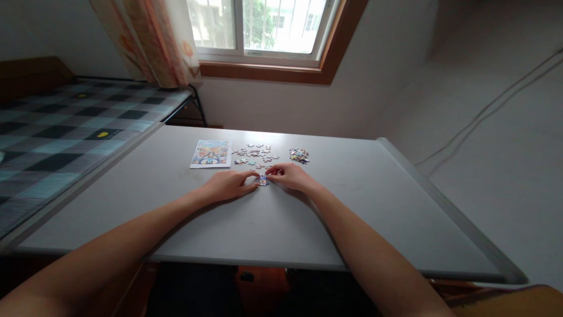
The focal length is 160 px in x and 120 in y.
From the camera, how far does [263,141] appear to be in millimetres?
517

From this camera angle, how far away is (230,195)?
0.305 metres

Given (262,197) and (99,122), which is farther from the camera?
(99,122)

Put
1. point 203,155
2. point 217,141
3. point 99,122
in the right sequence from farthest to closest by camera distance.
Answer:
point 99,122, point 217,141, point 203,155

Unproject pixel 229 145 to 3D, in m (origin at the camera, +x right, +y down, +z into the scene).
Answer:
(-0.164, -0.055, 0.480)

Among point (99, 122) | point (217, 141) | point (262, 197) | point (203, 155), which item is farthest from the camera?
point (99, 122)

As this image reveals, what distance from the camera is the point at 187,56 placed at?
2.967ft

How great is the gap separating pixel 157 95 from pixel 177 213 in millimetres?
1072

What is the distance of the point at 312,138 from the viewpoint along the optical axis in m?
0.568

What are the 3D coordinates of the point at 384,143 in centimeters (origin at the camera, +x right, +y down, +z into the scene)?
(34.7, -6.7, 58.3)

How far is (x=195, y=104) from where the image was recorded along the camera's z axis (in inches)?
42.41

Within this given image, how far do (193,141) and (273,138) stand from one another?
0.263m

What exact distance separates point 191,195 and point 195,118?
110.9 cm

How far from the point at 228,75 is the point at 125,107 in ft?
2.227

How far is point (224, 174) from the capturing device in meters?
0.318

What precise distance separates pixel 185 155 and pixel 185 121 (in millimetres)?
796

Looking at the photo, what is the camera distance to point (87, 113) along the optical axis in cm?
68.7

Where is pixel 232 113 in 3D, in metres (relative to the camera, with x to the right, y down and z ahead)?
(-0.418, -0.507, 1.310)

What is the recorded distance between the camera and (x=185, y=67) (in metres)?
0.939

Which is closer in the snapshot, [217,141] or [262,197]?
[262,197]

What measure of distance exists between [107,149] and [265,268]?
961mm

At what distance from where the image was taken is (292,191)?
0.371 m
